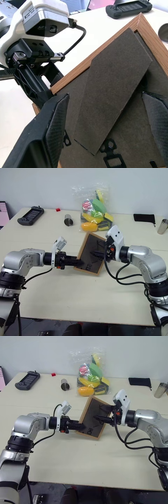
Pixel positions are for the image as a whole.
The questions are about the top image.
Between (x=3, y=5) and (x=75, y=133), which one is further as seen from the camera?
(x=3, y=5)

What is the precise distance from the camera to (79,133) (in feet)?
0.46

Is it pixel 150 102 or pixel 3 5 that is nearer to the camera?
pixel 150 102

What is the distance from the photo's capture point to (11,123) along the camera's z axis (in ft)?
0.95

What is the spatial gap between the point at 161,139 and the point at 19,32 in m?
0.18

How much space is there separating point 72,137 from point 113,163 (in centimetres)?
4.9

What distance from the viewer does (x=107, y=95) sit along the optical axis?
0.12 metres

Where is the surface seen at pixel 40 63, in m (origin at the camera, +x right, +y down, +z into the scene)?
(-0.059, -0.028, 0.193)

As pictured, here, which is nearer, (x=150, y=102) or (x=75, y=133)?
(x=150, y=102)

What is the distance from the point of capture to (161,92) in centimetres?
9.9

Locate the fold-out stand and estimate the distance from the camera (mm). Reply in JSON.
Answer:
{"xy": [115, 87], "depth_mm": 111}

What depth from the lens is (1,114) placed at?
305 millimetres

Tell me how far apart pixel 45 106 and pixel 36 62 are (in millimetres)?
125

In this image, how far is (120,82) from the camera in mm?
108

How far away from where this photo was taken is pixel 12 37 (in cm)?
17.5

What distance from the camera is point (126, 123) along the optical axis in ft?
0.37

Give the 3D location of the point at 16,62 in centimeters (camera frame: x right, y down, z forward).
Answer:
(-8.2, -2.6, 17.1)
